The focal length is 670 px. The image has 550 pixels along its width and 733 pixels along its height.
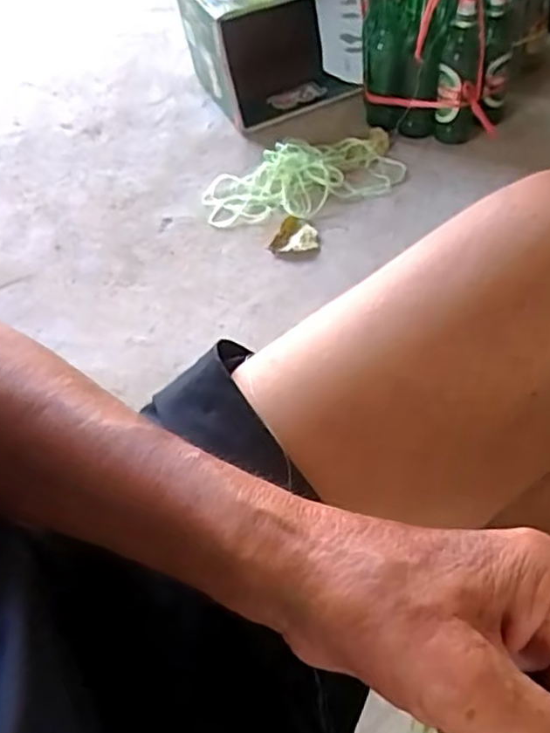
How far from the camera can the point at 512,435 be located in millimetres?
346

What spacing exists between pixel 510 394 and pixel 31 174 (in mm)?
1344

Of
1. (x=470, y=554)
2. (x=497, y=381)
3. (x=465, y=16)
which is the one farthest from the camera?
(x=465, y=16)

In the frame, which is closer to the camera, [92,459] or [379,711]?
[92,459]

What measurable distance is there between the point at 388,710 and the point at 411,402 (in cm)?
45.2

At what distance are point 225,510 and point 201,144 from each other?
1.370 meters

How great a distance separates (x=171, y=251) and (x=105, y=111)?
0.580m

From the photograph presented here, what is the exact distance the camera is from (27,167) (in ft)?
4.814

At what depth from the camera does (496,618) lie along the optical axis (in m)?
0.212

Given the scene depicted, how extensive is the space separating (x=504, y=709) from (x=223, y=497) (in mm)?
111

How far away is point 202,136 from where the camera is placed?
151.3cm

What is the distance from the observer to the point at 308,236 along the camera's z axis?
46.31 inches

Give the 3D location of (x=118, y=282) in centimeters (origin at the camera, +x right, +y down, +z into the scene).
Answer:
(-27.0, -14.5, 118.8)

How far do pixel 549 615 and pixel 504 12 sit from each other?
1.353 metres

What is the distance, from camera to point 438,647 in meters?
0.197

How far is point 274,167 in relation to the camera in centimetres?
127.0

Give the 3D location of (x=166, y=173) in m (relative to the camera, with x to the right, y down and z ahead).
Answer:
(-0.220, -0.393, 1.397)

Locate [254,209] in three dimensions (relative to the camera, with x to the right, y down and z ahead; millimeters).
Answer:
(-37, -290, 1264)

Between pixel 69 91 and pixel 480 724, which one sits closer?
pixel 480 724

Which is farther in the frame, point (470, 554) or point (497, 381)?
point (497, 381)

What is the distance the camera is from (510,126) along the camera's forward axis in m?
1.503

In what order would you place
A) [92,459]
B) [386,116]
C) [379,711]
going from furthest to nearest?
1. [386,116]
2. [379,711]
3. [92,459]

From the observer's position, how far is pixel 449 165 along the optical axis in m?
1.314
